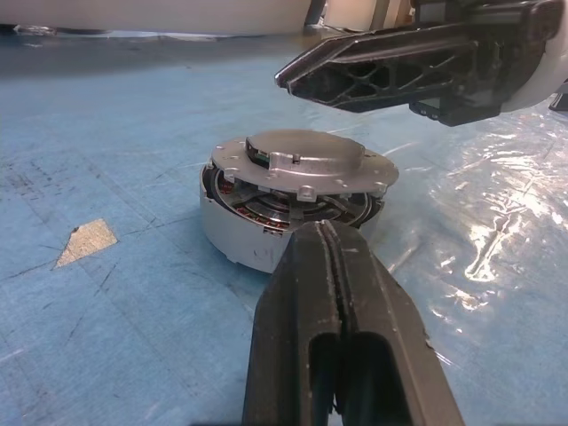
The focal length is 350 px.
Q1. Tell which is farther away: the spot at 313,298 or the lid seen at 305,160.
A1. the lid seen at 305,160

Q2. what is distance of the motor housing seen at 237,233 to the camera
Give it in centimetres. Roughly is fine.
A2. 15 cm

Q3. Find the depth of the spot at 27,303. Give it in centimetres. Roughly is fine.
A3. 14 cm

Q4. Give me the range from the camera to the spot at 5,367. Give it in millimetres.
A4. 115 mm

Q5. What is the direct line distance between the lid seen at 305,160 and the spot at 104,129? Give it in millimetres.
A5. 214 mm

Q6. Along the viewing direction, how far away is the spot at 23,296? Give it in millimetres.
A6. 139 mm

